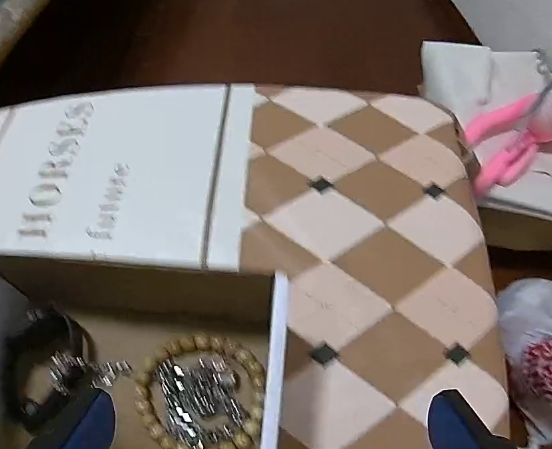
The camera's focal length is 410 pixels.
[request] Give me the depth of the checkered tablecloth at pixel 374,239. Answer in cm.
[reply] approx. 26.8 cm
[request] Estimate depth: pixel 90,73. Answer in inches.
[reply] approx. 42.9 in
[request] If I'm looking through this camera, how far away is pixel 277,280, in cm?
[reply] approx. 17.5 cm
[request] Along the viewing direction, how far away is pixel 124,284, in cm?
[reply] approx. 20.2 cm
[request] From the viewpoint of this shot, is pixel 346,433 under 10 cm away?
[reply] no
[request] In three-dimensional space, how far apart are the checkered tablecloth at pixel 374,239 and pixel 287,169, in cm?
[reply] approx. 8.1 cm
